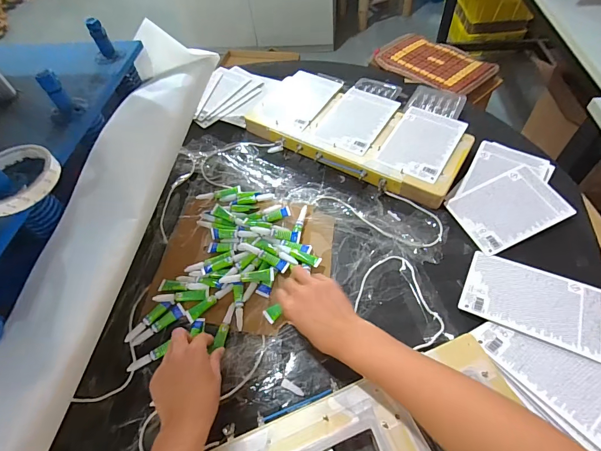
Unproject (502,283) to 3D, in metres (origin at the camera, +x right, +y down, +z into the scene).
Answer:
(0.295, 0.084, 0.501)

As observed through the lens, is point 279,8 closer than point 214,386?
No

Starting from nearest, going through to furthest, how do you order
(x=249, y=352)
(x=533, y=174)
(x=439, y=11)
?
1. (x=249, y=352)
2. (x=533, y=174)
3. (x=439, y=11)

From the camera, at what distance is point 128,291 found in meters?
0.548

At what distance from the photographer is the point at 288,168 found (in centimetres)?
67.8

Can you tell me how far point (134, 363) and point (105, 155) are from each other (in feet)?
0.936

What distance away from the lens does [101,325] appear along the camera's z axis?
38.7cm

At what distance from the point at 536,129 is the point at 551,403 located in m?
1.455

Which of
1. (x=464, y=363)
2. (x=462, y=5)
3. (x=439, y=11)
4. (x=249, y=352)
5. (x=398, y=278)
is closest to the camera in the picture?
(x=464, y=363)

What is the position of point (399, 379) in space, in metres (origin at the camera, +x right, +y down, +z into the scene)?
(0.096, 0.150, 0.335)

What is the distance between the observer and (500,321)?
46.6 cm

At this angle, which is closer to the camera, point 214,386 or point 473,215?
point 214,386

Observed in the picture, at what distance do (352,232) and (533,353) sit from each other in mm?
294

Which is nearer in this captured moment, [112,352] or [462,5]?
[112,352]

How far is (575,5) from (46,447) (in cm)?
147.1

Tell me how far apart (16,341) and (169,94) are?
0.384 m

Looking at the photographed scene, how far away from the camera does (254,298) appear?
1.682 ft

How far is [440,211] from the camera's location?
0.592 m

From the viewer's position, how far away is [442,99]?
725 millimetres

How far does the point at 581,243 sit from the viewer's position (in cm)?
54.7

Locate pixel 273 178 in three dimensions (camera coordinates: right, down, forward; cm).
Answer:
(-5.2, -9.1, 66.5)

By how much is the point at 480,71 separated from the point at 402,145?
0.646m

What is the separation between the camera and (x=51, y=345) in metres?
0.346
